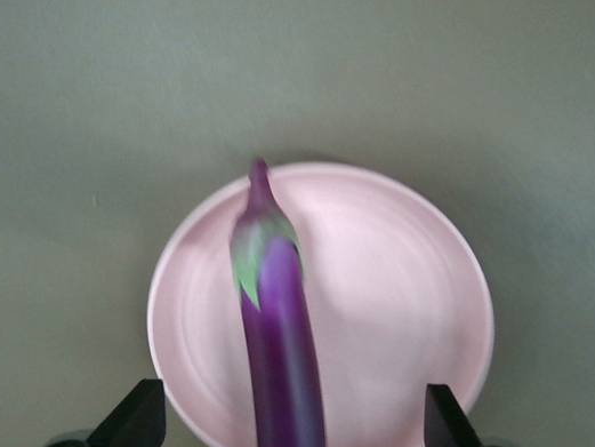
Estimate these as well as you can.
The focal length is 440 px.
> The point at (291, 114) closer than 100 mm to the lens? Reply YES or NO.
NO
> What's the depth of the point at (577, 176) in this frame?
Looking through the camera, the point at (577, 176) is about 248 mm away.
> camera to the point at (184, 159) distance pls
Judging by eye, the point at (184, 159) is 263 mm from the camera.
